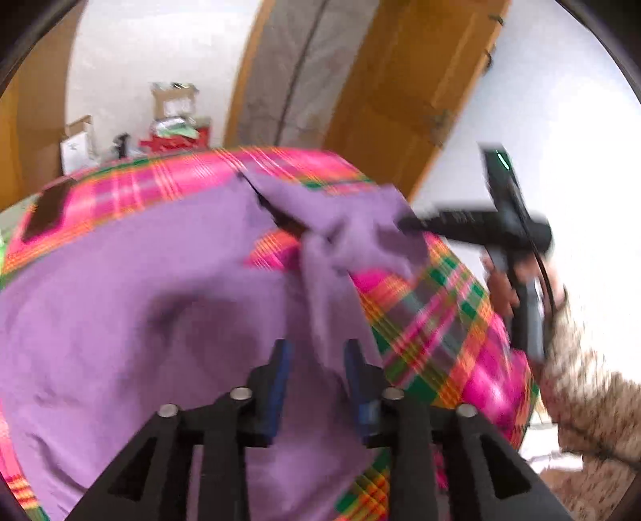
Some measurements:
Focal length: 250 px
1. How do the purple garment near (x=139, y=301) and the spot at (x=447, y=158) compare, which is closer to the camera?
The purple garment near (x=139, y=301) is in front.
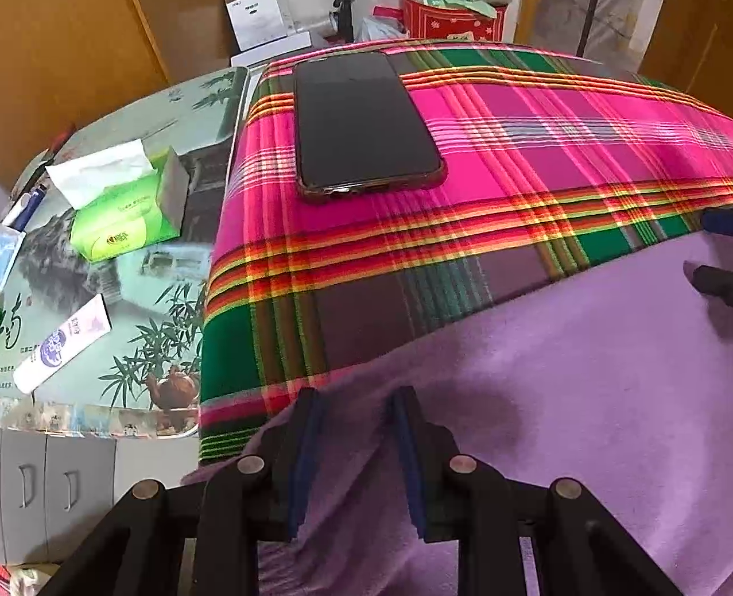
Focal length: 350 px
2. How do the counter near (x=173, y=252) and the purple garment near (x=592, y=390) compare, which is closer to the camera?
The purple garment is in front.
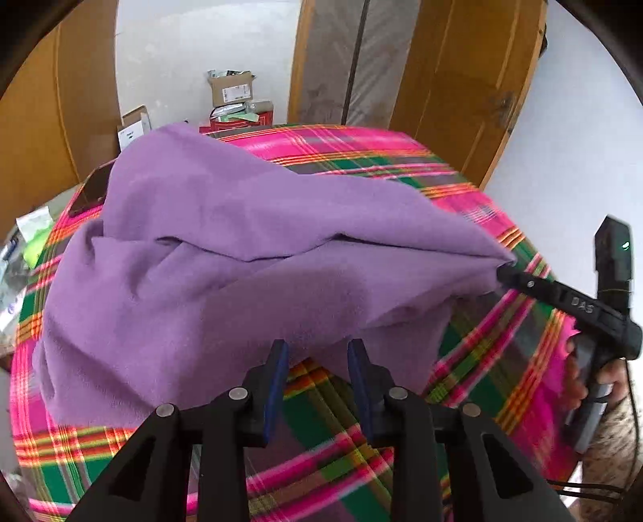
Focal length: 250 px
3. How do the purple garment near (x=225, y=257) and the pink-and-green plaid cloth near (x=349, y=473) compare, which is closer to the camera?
The pink-and-green plaid cloth is in front.
